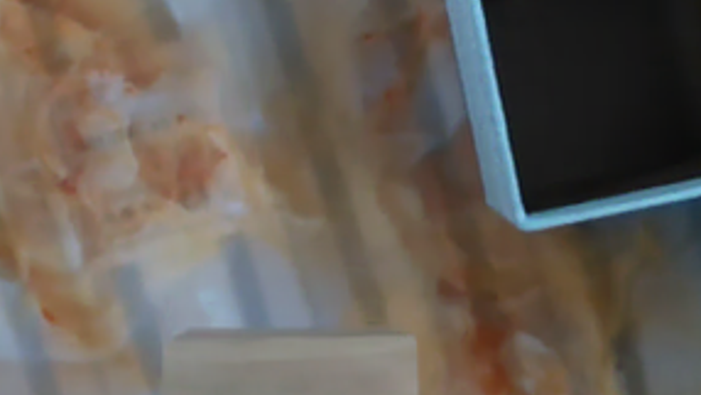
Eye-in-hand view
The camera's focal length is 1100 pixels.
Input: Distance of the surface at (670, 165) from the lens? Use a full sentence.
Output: Along the camera's viewing axis, the surface at (670, 165) is 38.2 centimetres out.
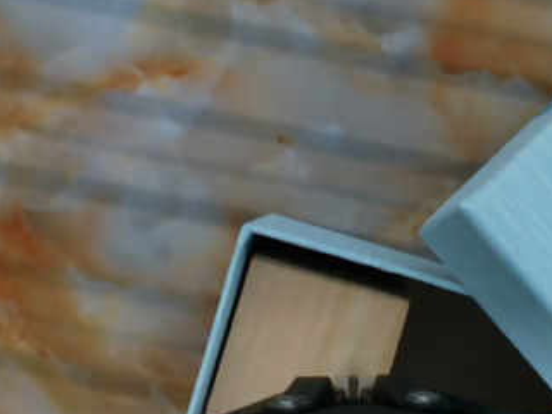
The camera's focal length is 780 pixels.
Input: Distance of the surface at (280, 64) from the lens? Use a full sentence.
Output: Along the camera's viewing axis, the surface at (280, 64) is 33.5 centimetres out.
